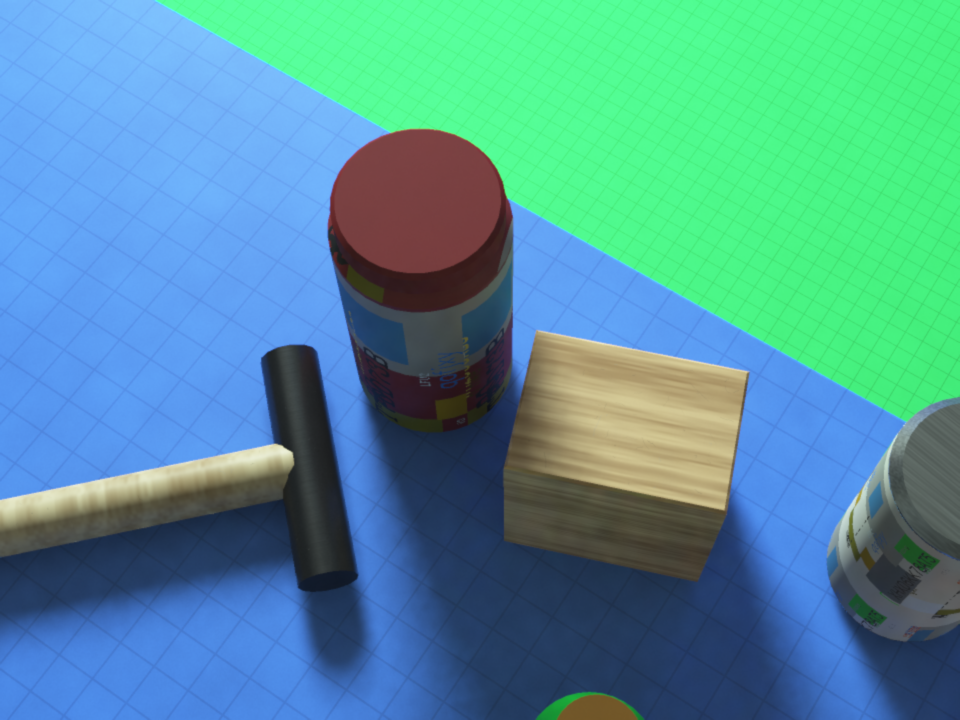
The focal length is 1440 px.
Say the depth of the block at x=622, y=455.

About 56.0 cm.

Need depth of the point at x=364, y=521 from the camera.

About 65.0 cm.

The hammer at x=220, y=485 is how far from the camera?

About 63.3 cm.

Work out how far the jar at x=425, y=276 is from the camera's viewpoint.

About 53.2 cm.

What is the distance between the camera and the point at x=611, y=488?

About 55.5 cm.

